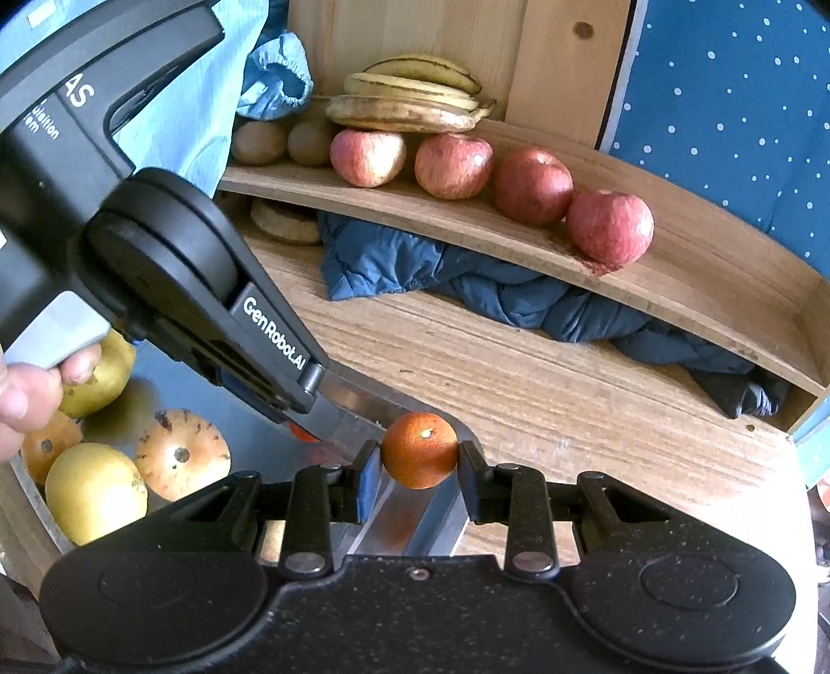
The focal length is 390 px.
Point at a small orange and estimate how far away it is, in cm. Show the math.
Position in the image: (419, 448)
Edge pixels: (419, 412), (419, 489)
Size in the image = 489 - 412 = 77 px
Physical size ~ 2.9 cm
Depth = focal length * physical size / size in the image = 390 * 2.9 / 77 = 14.7 cm
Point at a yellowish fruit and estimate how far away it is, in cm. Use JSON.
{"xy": [113, 359], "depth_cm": 18.9}
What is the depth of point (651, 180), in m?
0.277
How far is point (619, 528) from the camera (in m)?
0.063
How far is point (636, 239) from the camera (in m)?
0.242
